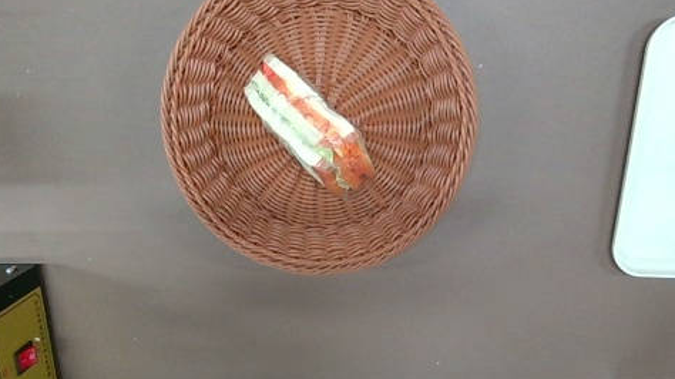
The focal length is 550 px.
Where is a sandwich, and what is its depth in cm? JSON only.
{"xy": [309, 128], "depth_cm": 45.7}
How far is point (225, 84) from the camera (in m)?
0.55
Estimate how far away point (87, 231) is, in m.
0.61
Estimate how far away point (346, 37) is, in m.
0.54
